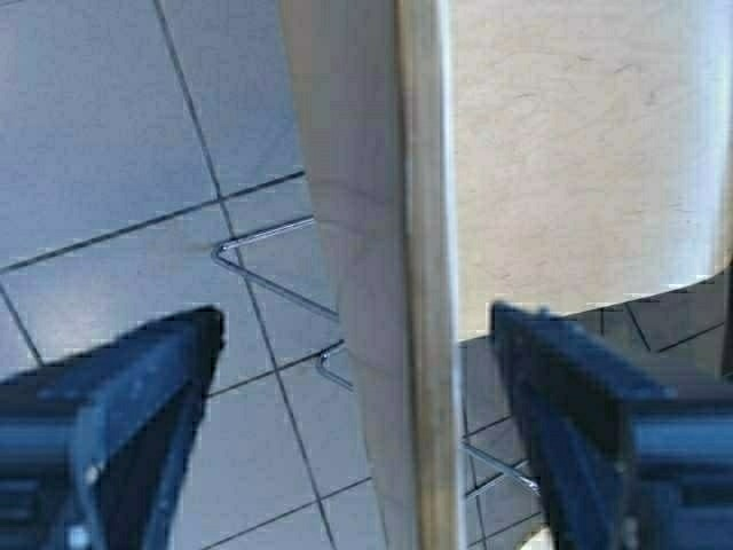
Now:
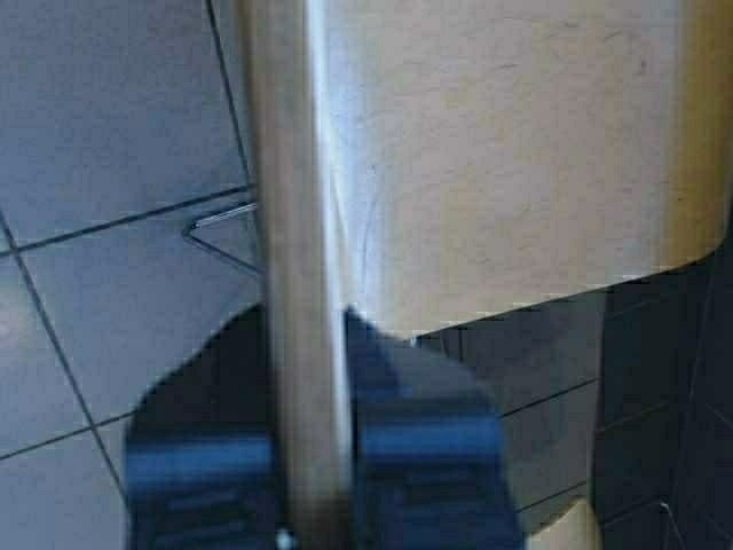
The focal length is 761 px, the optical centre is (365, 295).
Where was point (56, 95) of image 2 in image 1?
[275, 37]
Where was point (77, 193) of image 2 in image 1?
[284, 130]
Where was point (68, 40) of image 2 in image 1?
out of view
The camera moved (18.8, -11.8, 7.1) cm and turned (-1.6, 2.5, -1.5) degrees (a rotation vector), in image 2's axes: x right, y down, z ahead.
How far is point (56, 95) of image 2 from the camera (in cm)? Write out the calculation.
Match in image 1: (275, 37)
Lens distortion: small
With the camera's turn undone = (275, 37) rotated by (1.6, -2.5, 1.5) degrees = (247, 9)
Shift in x = 247 - 56 = 191 px
Pixels from centre = 247 - 365 = -118 px
Depth = (focal length · move right - pixels from centre · move ahead) / shift = (761 · 18.8 - (-118) · 7.1) / 191 = (14306.8 - (-837.8)) / 191 = 15144.6 / 191 = 79.3 cm
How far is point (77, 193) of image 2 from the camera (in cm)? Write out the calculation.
Match in image 1: (284, 130)
Lens distortion: small
With the camera's turn undone = (284, 130) rotated by (1.6, -2.5, 1.5) degrees = (254, 104)
Shift in x = 254 - 77 = 177 px
Pixels from centre = 254 - 365 = -111 px
Depth = (focal length · move right - pixels from centre · move ahead) / shift = (761 · 18.8 - (-111) · 7.1) / 177 = (14306.8 - (-788.1)) / 177 = 15094.9 / 177 = 85.3 cm
